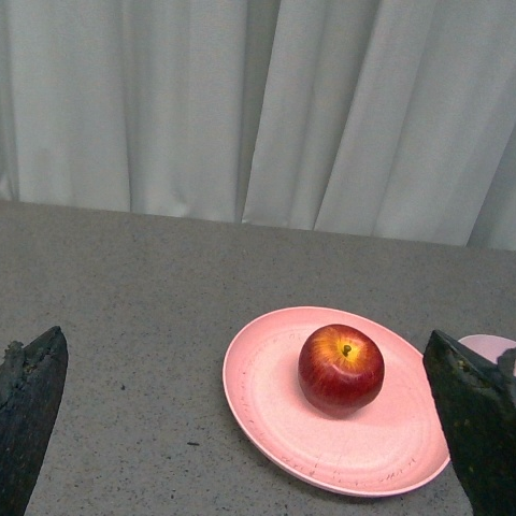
**Suppose the picture is rotated 180 degrees. Which side of the gripper would the apple then be on, left or right? Return JSON.**
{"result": "left"}

**If horizontal pixel positions are counted from the image's right edge, is the apple's value smaller or larger than the gripper's? Return JSON.**
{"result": "smaller"}

